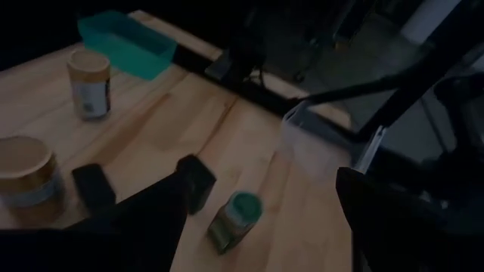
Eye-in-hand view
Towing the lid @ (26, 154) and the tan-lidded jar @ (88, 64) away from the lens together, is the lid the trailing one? yes
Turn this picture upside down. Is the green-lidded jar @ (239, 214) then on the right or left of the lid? left
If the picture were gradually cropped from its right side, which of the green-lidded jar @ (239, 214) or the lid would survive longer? the lid
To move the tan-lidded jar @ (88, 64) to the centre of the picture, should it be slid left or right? right
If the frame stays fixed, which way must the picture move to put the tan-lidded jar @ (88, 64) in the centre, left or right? right
